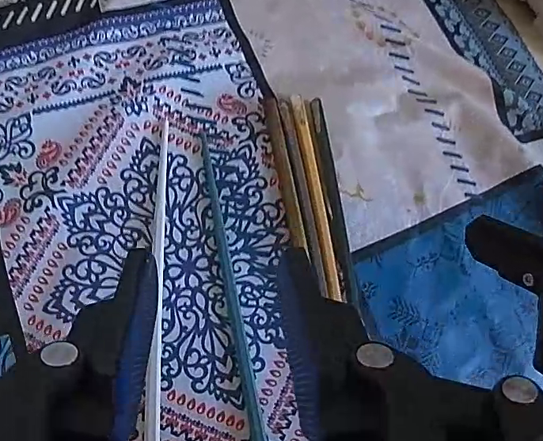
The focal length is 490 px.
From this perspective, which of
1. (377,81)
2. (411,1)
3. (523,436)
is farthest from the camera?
(411,1)

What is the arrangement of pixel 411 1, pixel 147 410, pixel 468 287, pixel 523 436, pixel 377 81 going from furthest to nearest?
1. pixel 411 1
2. pixel 377 81
3. pixel 468 287
4. pixel 147 410
5. pixel 523 436

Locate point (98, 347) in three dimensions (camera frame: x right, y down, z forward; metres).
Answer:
(-0.031, 0.024, 0.084)

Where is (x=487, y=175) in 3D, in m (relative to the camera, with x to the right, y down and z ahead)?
(0.143, -0.025, 0.299)

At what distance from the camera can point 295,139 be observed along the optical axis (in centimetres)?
26.7

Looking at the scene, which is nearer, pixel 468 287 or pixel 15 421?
pixel 15 421

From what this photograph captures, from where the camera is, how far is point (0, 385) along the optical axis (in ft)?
0.232

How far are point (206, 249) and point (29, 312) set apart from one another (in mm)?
95

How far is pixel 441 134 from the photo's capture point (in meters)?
0.301

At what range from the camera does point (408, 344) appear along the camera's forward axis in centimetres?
25.2

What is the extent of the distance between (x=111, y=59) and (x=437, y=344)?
251 mm

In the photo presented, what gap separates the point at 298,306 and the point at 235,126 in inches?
7.46

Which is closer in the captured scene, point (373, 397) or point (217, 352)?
point (373, 397)

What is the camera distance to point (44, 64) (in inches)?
10.10

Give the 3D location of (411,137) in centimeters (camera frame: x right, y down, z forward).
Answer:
(8.9, -5.0, 29.4)

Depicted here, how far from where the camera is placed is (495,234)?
0.550 ft

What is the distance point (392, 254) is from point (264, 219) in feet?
0.246

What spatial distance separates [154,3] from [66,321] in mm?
203

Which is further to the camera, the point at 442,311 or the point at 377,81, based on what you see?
the point at 377,81

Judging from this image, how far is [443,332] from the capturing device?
25.8 cm

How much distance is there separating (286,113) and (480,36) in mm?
199

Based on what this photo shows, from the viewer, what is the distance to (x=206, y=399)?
0.221 metres

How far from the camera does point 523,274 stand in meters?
0.151
